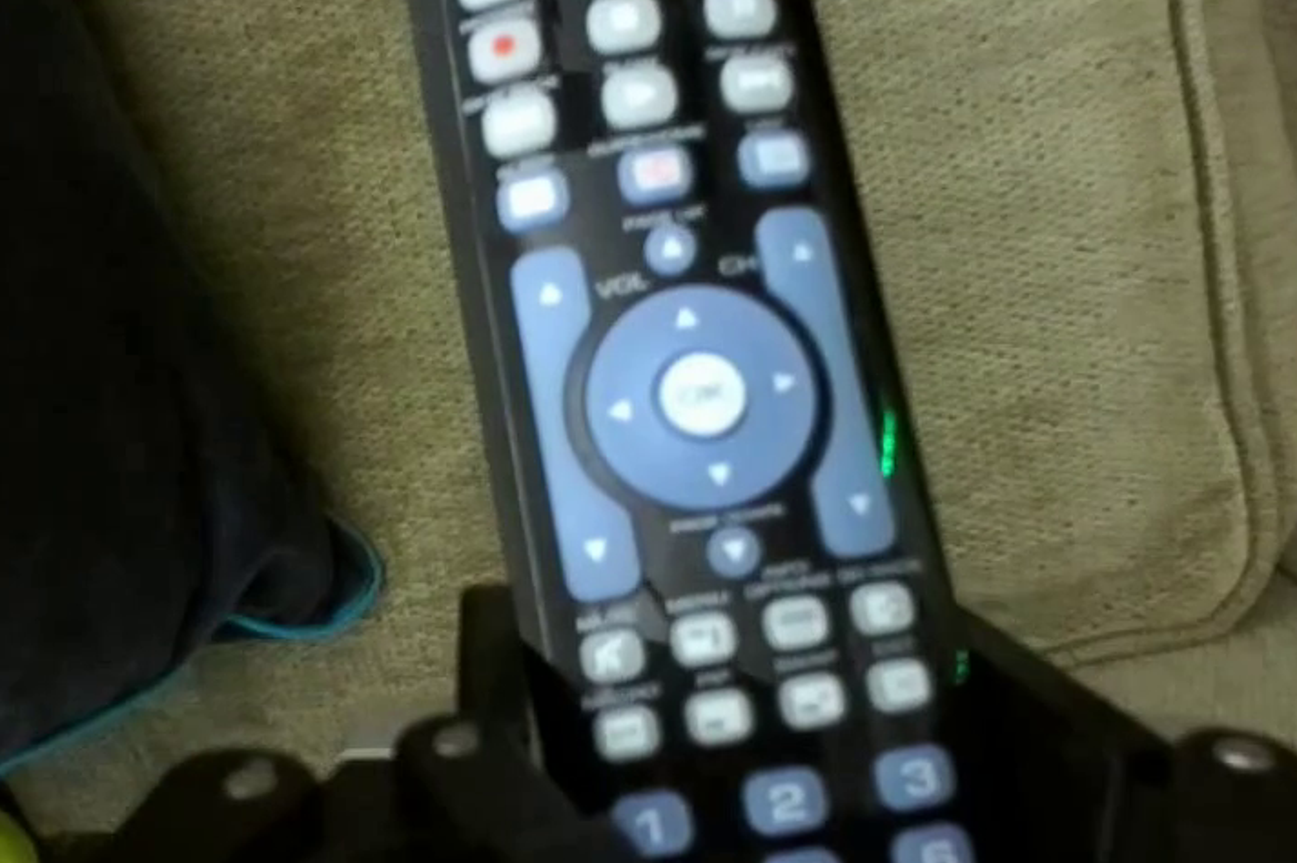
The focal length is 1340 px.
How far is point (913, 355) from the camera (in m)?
0.344
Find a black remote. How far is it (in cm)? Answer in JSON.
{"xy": [698, 434], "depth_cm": 15.1}
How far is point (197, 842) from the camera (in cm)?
10.9
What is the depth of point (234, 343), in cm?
36.0
